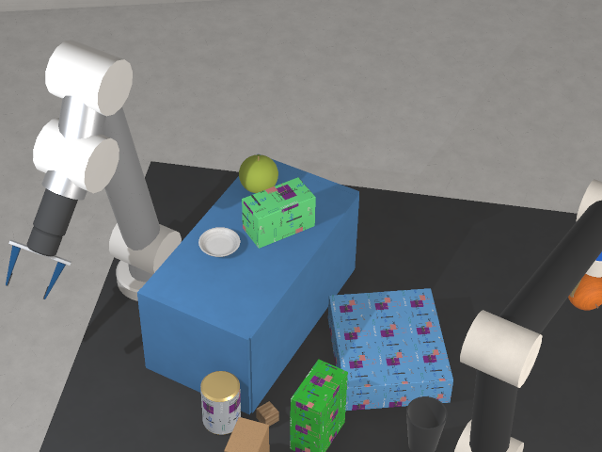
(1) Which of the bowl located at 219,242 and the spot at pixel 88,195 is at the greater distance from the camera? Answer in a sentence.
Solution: That's the spot at pixel 88,195.
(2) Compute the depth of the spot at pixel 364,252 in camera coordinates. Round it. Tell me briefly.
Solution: Around 2.8 metres.
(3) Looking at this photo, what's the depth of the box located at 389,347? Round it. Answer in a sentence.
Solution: That's 2.5 metres.
